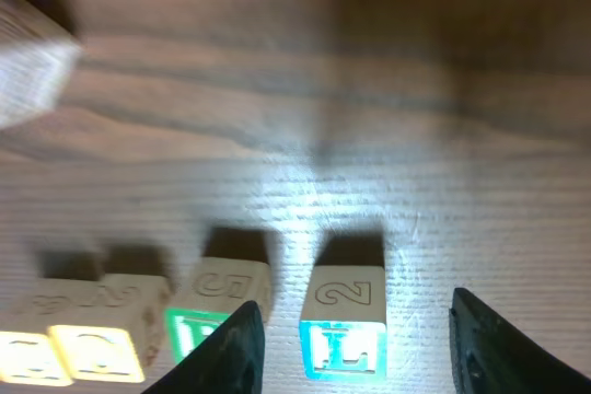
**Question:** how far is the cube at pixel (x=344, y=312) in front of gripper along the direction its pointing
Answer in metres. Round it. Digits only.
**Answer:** 0.02

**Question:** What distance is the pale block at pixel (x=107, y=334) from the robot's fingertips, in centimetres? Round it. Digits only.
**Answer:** 10

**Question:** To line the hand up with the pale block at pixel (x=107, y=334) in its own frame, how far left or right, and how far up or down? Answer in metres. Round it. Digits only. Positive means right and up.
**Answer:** -0.09, -0.03

